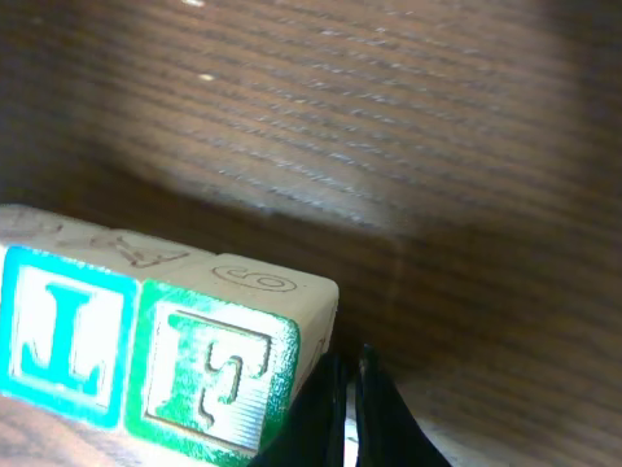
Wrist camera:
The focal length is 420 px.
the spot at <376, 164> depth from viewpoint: 91 mm
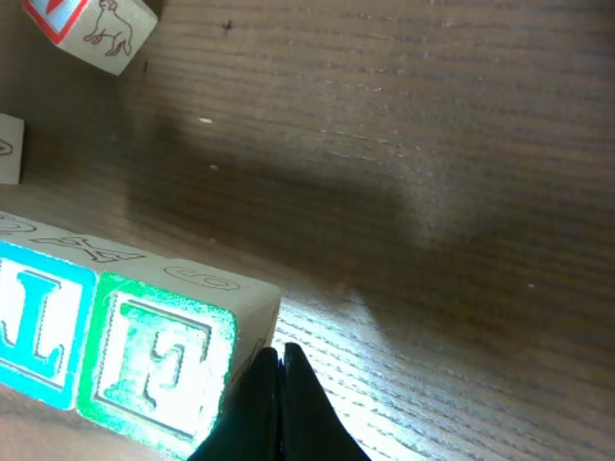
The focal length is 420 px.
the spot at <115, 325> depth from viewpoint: 78 mm
